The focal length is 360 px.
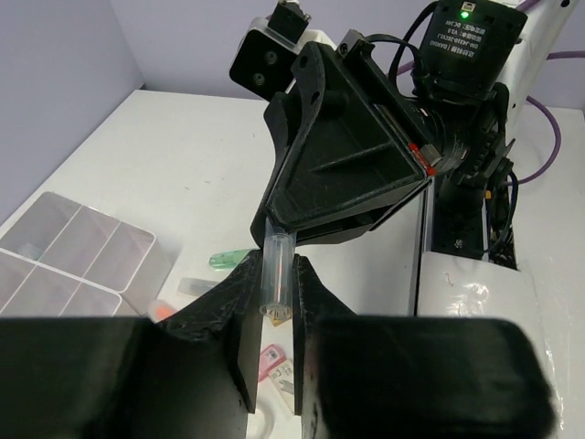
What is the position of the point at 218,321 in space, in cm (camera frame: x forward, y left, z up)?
(7.9, 1.6, -2.2)

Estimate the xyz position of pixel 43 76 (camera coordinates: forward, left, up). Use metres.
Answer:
(0.648, 0.455, 0.267)

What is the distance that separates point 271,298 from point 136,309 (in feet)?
1.329

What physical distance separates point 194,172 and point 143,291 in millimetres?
270

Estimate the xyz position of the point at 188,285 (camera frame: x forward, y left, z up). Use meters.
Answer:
(0.506, 0.146, -0.089)

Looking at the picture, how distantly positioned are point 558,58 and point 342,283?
54.0cm

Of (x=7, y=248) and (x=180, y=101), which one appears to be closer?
(x=7, y=248)

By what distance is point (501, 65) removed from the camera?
0.240 meters

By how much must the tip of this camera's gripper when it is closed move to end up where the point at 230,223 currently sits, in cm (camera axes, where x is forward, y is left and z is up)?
(43.5, 9.4, 1.5)

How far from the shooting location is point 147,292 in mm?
486

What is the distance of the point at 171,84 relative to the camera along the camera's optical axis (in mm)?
900

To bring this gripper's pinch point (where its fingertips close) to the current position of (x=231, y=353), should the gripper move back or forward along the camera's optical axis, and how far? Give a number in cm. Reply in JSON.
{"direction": "back", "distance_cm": 7.9}

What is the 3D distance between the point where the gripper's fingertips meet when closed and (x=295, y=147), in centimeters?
5.3

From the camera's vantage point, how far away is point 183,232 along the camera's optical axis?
1.901 feet

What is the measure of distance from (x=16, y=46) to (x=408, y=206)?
70.3cm

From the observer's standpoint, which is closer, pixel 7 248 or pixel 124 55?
pixel 7 248

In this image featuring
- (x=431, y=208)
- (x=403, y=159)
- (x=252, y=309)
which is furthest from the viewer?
(x=431, y=208)

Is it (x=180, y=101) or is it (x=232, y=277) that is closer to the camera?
(x=232, y=277)

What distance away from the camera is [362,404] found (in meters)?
0.029

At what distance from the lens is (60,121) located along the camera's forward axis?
0.698 metres

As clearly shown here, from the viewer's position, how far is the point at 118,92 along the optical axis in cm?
83.3

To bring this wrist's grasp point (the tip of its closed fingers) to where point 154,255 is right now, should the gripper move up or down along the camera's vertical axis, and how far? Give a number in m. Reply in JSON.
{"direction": "down", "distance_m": 0.028}

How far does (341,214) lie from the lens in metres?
0.151

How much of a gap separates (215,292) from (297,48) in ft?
0.636

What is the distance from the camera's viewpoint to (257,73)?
249 mm

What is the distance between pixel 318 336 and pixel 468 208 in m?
0.555

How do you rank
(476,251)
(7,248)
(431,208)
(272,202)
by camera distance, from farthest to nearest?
(431,208), (476,251), (7,248), (272,202)
